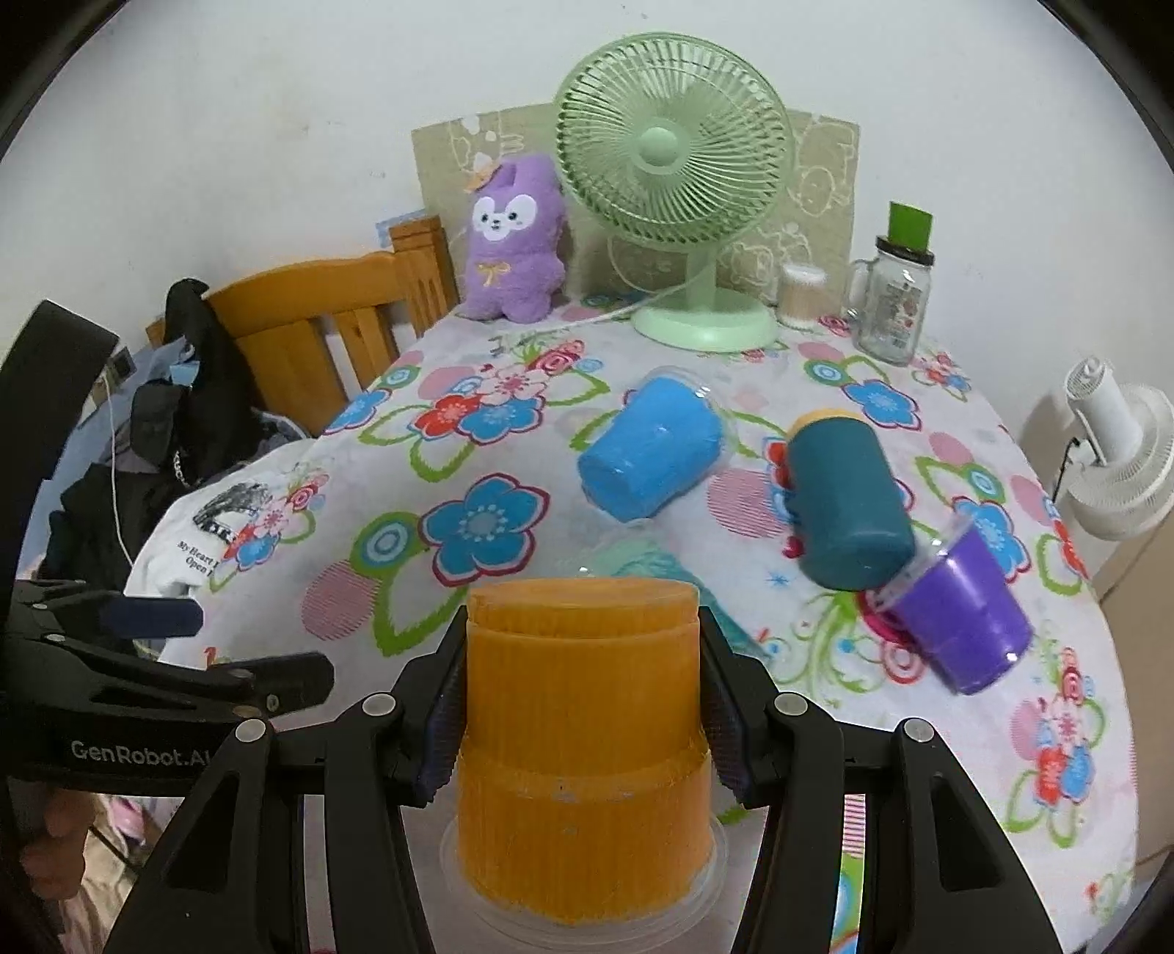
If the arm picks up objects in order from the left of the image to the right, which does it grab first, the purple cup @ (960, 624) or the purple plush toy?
the purple plush toy
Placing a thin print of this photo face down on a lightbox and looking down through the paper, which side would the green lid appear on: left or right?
left
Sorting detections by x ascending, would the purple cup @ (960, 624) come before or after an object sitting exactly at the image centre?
after
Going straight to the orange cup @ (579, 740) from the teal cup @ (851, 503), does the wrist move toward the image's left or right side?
left
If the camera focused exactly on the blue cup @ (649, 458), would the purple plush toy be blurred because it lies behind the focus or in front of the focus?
behind the focus
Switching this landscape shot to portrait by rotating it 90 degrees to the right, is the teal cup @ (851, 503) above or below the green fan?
below
